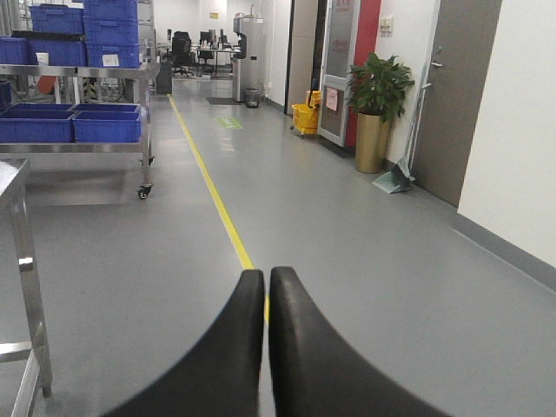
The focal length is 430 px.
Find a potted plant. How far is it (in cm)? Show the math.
Location: (379, 82)
Edge pixels: (366, 172), (385, 60)
Size in pixels = sqrt((385 - 366)^2 + (172 - 60)^2) = 114 px
Physical size ≈ 95.6 cm
Depth = focal length * physical size / size in pixels = 430 * 95.6 / 114 = 360.6 cm
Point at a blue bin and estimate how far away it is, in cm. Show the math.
Location: (93, 126)
Edge pixels: (74, 126), (140, 128)
Size in pixels = sqrt((140 - 74)^2 + (128 - 126)^2) = 66 px
Physical size ≈ 41.0 cm
Depth = focal length * physical size / size in pixels = 430 * 41.0 / 66 = 267.1 cm
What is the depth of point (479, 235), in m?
2.567
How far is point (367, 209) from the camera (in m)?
2.990
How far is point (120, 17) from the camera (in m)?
2.651
